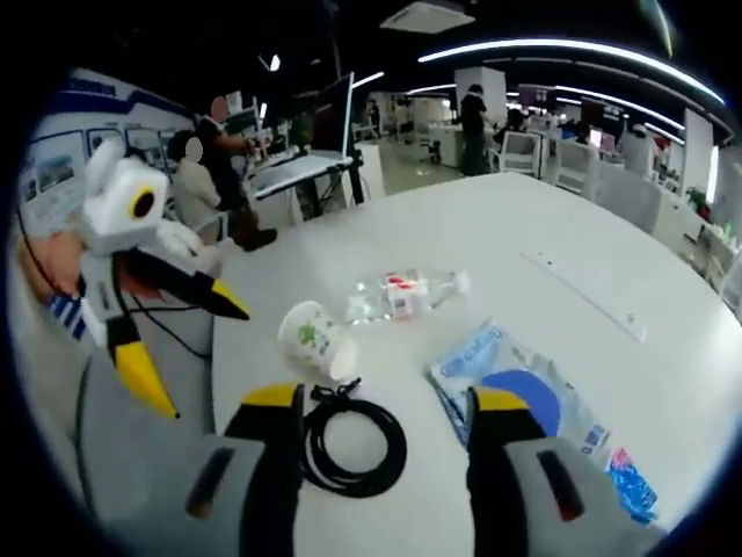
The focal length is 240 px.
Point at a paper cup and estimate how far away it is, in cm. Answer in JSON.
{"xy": [310, 335], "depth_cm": 25.0}
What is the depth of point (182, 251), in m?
0.603
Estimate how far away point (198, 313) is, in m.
0.387
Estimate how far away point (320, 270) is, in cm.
44.7
